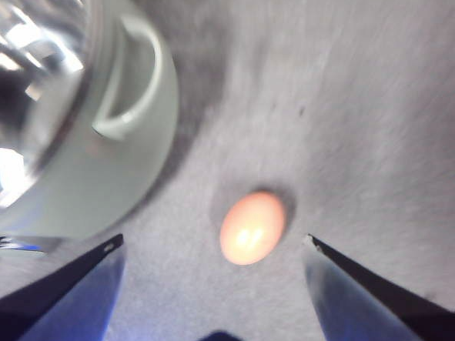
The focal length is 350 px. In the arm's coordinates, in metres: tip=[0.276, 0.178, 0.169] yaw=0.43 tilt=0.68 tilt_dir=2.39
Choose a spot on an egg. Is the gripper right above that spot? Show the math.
Egg: at (253, 225)
Spot straight below the gripper: (270, 255)
Offset right in the image ≈ -0.006 m
Offset up in the image ≈ 0.020 m
Image right, in the arm's axes = (cos(yaw), sin(yaw)) = (cos(0.43), sin(0.43)) = (0.909, 0.417)
Image up, in the arm's axes = (-sin(yaw), cos(yaw)) = (-0.417, 0.909)
Move = offset right · image right + offset up · image up = -0.006 · (0.909, 0.417) + 0.020 · (-0.417, 0.909) = (-0.014, 0.016) m
Target = tip + move = (0.276, 0.178) + (-0.014, 0.016) = (0.262, 0.194) m
Distance to move = √((-0.014)² + 0.016²) = 0.021 m
Lined up (within 0.02 m)? 0.021 ≥ 0.02, so no
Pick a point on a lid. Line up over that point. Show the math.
Lid: at (28, 41)
Spot straight below the gripper: (270, 255)
Offset right in the image ≈ -0.207 m
Offset up in the image ≈ 0.189 m
Image right, in the arm's axes = (cos(yaw), sin(yaw)) = (cos(0.43), sin(0.43)) = (0.909, 0.417)
Image up, in the arm's axes = (-sin(yaw), cos(yaw)) = (-0.417, 0.909)
Move = offset right · image right + offset up · image up = -0.207 · (0.909, 0.417) + 0.189 · (-0.417, 0.909) = (-0.267, 0.085) m
Target = tip + move = (0.276, 0.178) + (-0.267, 0.085) = (0.009, 0.263) m
Distance to move = √((-0.267)² + 0.085²) = 0.280 m
Already lined up (within 0.02 m)? 0.280 ≥ 0.02, so no
